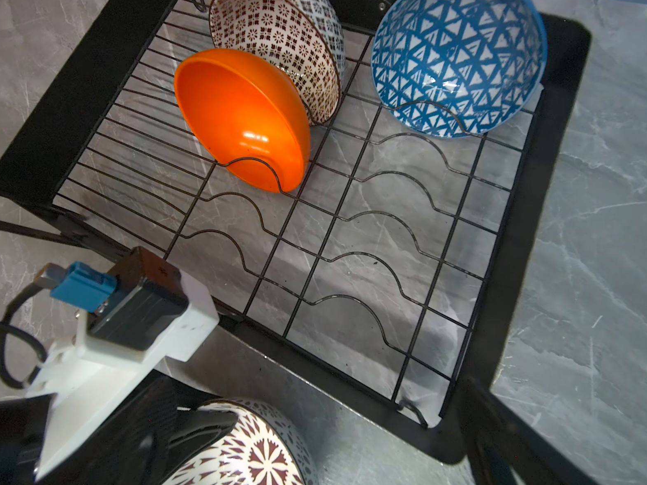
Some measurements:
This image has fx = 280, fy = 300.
(1) If the camera pans right, does the blue-white triangle-patterned bowl near (456, 64) leave the frame earlier or later than whatever is at the centre right now?
Solution: later
(2) Turn this picture through a full turn: is the blue-white triangle-patterned bowl near (456, 64) then on the right or left of it?
Solution: right
